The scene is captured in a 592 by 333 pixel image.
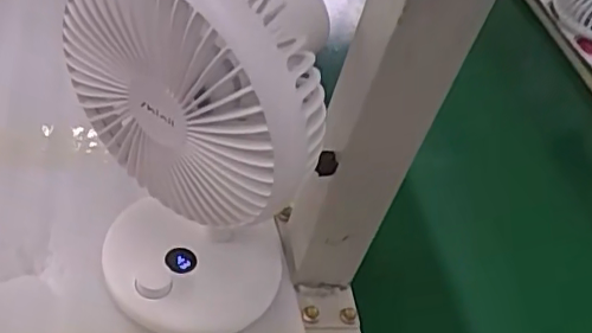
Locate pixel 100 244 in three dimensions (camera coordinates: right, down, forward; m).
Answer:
(-0.123, 0.049, 0.406)

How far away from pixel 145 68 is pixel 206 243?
6.37 inches

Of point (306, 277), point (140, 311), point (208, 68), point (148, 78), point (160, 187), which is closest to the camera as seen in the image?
point (208, 68)

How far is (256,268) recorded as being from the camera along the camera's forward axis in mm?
407

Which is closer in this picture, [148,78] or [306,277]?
[148,78]

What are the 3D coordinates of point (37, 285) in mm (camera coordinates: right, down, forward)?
(-162, 74, 400)

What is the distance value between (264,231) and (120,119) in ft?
0.454

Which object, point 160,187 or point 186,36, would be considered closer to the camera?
point 186,36

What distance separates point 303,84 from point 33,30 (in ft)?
1.716

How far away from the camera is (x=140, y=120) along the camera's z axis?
305mm

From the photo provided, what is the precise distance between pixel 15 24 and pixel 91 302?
1.447ft

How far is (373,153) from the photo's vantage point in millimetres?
365

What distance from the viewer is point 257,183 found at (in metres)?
0.271

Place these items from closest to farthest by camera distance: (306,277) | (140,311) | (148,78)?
(148,78) < (140,311) < (306,277)

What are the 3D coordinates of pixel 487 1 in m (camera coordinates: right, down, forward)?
(0.076, -0.066, 0.297)

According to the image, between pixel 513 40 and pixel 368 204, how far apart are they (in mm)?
298

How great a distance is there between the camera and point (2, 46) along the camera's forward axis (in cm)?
71.4

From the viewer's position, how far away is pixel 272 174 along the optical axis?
10.41 inches

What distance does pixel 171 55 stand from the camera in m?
0.268

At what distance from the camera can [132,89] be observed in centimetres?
29.2

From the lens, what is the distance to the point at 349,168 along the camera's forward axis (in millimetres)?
369

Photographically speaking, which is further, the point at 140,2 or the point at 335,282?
the point at 335,282

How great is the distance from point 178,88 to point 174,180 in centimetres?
4.9
